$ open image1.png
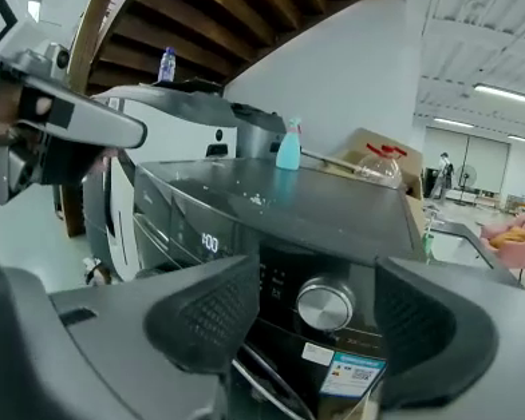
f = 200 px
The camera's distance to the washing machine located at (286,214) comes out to 0.31 metres.
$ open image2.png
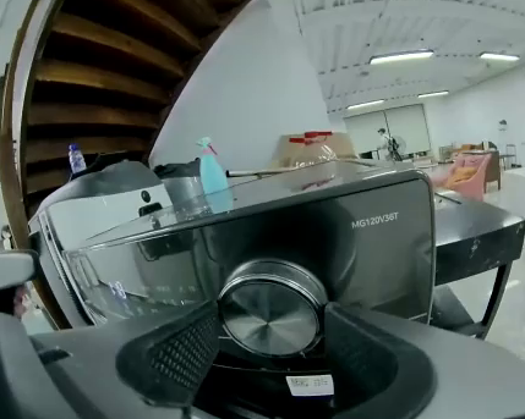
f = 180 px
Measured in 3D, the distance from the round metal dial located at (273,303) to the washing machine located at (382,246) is 0.07 metres.
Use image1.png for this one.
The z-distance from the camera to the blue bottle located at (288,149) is 0.66 metres.
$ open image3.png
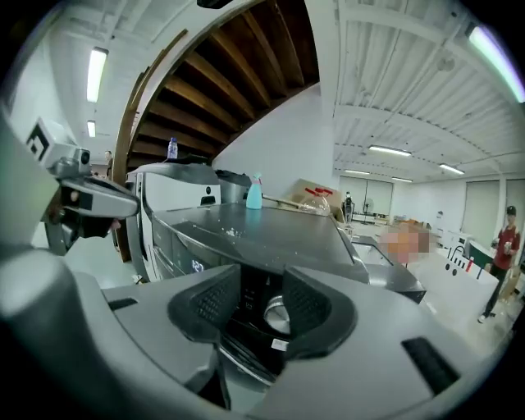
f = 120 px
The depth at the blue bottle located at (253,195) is 0.63 metres.
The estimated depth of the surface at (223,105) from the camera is 1.23 metres.
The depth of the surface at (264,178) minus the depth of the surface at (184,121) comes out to 0.63 metres.
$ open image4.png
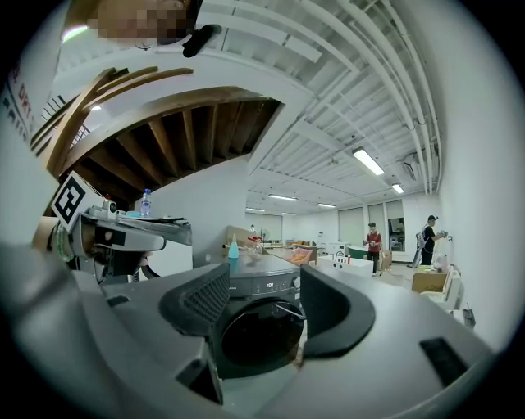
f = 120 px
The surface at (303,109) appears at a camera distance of 1.15 metres.
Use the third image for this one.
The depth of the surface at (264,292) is 0.16 metres.
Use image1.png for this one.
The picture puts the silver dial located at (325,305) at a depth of 0.21 metres.
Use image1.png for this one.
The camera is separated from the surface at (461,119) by 3.39 metres.
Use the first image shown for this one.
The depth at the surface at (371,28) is 1.07 metres.
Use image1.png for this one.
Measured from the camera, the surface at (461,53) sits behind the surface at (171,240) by 0.93 metres.
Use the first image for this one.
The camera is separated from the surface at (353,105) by 1.41 metres.
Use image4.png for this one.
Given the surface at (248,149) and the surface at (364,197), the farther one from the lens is the surface at (364,197).
